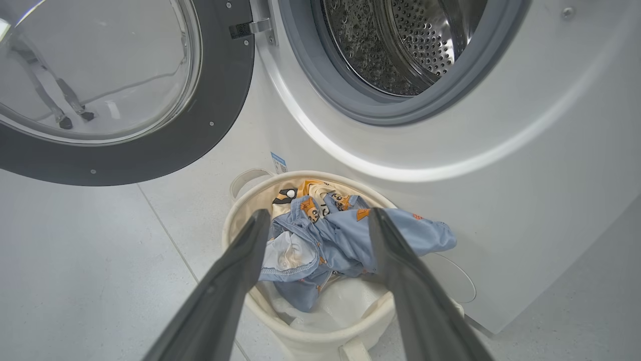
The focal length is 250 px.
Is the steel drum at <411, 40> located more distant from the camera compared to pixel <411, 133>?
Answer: Yes
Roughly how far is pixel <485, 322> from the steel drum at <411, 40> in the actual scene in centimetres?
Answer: About 58.9 centimeters
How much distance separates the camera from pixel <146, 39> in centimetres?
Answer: About 34.8 centimeters
